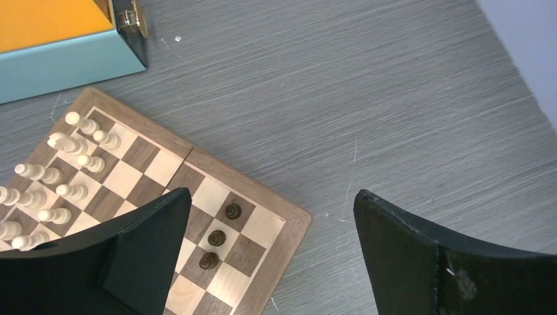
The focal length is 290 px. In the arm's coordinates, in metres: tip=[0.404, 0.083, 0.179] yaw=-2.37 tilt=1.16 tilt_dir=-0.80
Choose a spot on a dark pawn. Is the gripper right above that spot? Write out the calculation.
Dark pawn: at (232, 209)
Going straight down, the gripper lands at: (271, 219)
Error right in the image ≈ -0.035 m
Error up in the image ≈ 0.007 m
Image right, in the arm's axes = (cos(yaw), sin(yaw)) = (cos(-2.37), sin(-2.37)) = (-0.717, -0.697)
Image up, in the arm's axes = (-sin(yaw), cos(yaw)) = (0.697, -0.717)
Move = error right · image right + error up · image up = -0.035 · (-0.717, -0.697) + 0.007 · (0.697, -0.717) = (0.030, 0.019) m
Goal = tip + move = (0.404, 0.083) + (0.030, 0.019) = (0.434, 0.102) m
Distance to move = √(0.030² + 0.019²) = 0.036 m
Lined up (within 0.02 m)? 0.036 ≥ 0.02, so no
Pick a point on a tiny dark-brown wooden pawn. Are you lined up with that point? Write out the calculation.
Tiny dark-brown wooden pawn: at (217, 236)
Going straight down, the gripper lands at: (271, 219)
Error right in the image ≈ -0.049 m
Error up in the image ≈ -0.017 m
Image right, in the arm's axes = (cos(yaw), sin(yaw)) = (cos(-2.37), sin(-2.37)) = (-0.717, -0.697)
Image up, in the arm's axes = (-sin(yaw), cos(yaw)) = (0.697, -0.717)
Move = error right · image right + error up · image up = -0.049 · (-0.717, -0.697) + (-0.017) · (0.697, -0.717) = (0.023, 0.046) m
Goal = tip + move = (0.404, 0.083) + (0.023, 0.046) = (0.427, 0.129) m
Distance to move = √(0.023² + 0.046²) = 0.051 m
Lined up (within 0.02 m)? 0.051 ≥ 0.02, so no
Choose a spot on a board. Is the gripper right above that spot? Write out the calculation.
Board: at (157, 163)
Going straight down, the gripper lands at: (271, 219)
Error right in the image ≈ -0.117 m
Error up in the image ≈ 0.056 m
Image right, in the arm's axes = (cos(yaw), sin(yaw)) = (cos(-2.37), sin(-2.37)) = (-0.717, -0.697)
Image up, in the arm's axes = (-sin(yaw), cos(yaw)) = (0.697, -0.717)
Move = error right · image right + error up · image up = -0.117 · (-0.717, -0.697) + 0.056 · (0.697, -0.717) = (0.123, 0.041) m
Goal = tip + move = (0.404, 0.083) + (0.123, 0.041) = (0.527, 0.124) m
Distance to move = √(0.123² + 0.041²) = 0.130 m
Lined up (within 0.02 m)? 0.130 ≥ 0.02, so no
